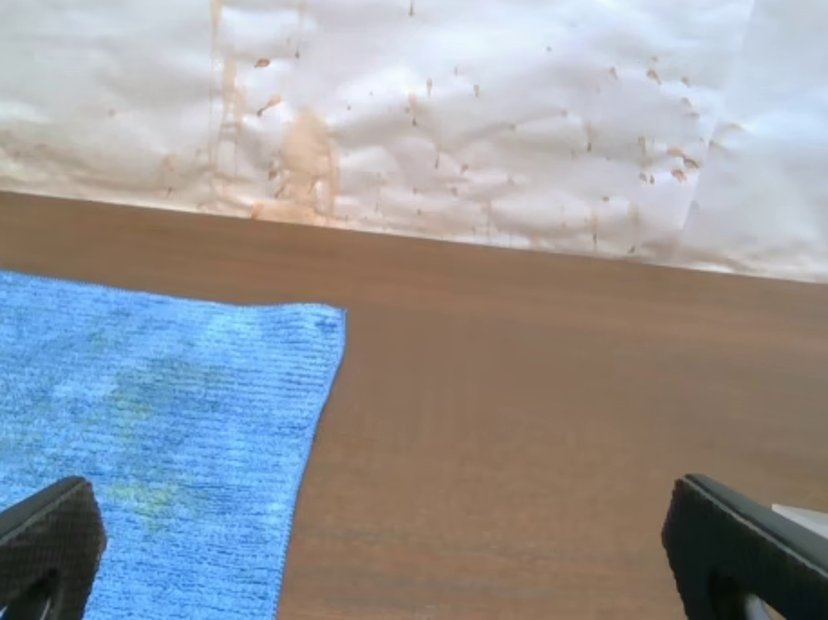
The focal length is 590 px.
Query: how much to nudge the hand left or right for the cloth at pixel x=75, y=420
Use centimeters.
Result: 18.6 centimeters left
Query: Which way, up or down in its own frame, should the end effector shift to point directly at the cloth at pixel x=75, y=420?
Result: down
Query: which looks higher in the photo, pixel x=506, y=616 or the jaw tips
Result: the jaw tips
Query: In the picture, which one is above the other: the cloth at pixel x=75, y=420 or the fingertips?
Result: the cloth at pixel x=75, y=420
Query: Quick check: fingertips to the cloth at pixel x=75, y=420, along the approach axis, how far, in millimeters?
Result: 192 millimeters
